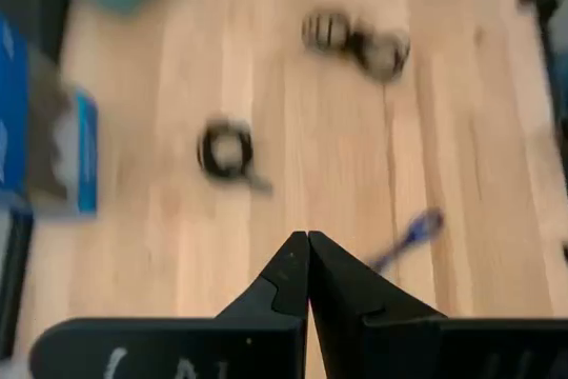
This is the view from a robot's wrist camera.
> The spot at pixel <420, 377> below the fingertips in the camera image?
yes
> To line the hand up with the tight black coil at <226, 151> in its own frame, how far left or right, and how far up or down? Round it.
left: 8 centimeters, down: 5 centimeters
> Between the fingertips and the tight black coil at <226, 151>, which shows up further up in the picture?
the tight black coil at <226, 151>
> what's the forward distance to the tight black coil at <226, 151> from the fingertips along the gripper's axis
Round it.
roughly 37 centimeters
